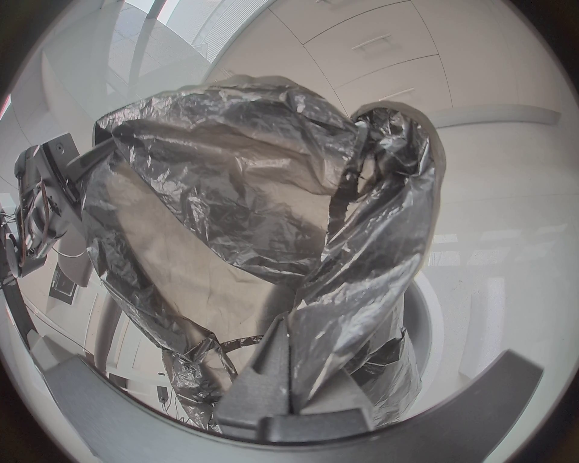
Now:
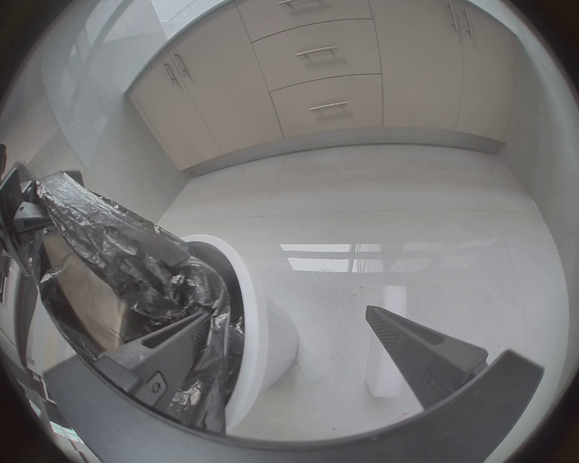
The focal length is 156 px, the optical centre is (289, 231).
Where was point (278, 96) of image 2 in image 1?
[343, 92]
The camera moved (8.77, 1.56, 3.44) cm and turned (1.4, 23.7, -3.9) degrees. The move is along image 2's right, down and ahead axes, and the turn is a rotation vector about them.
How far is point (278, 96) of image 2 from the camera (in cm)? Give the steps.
Match in image 1: (343, 92)
Lens distortion: too large to triangulate
Estimated depth: about 51.7 cm
